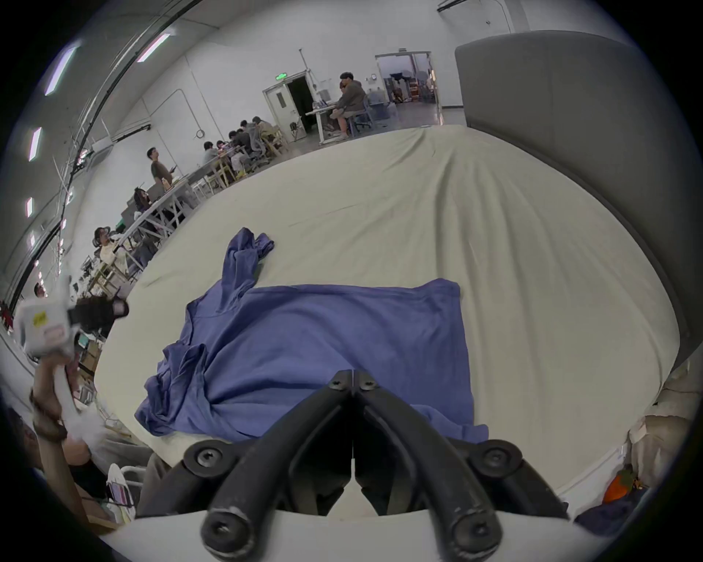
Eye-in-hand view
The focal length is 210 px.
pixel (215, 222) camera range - 30 inches
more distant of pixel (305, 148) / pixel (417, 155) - pixel (305, 148)
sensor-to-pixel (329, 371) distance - 9 inches
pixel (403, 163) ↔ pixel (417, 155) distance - 3 inches
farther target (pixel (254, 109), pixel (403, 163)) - pixel (254, 109)
